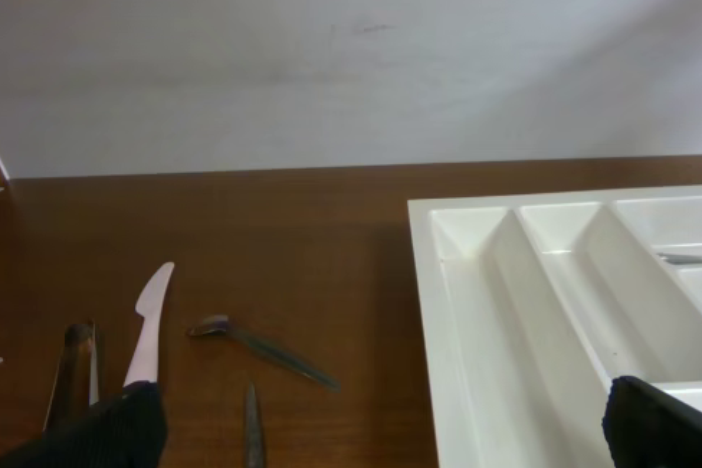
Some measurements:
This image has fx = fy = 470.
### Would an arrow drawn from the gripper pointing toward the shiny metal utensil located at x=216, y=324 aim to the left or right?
Left

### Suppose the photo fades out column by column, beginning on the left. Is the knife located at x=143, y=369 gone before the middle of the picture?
Yes

